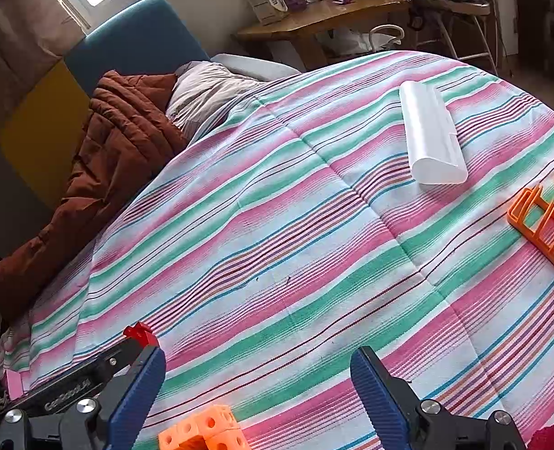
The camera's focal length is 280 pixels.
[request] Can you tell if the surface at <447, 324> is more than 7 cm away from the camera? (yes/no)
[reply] yes
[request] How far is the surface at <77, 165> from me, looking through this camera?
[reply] around 44.1 cm
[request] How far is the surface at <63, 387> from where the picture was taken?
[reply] around 10.1 cm
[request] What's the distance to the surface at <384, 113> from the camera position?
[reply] around 29.4 cm
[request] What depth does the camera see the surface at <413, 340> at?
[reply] around 14.9 cm
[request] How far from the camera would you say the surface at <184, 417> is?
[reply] around 16.8 cm
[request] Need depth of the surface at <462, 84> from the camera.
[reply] around 29.5 cm
